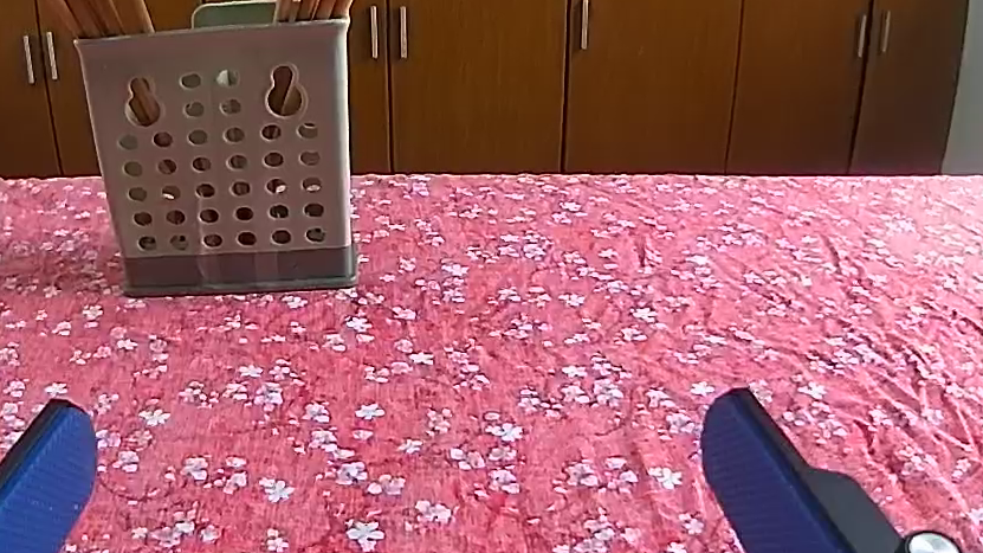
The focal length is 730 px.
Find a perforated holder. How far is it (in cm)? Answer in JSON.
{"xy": [221, 130], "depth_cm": 35.0}
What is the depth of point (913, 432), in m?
0.252
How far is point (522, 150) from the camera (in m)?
1.611
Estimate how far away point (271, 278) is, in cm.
38.7
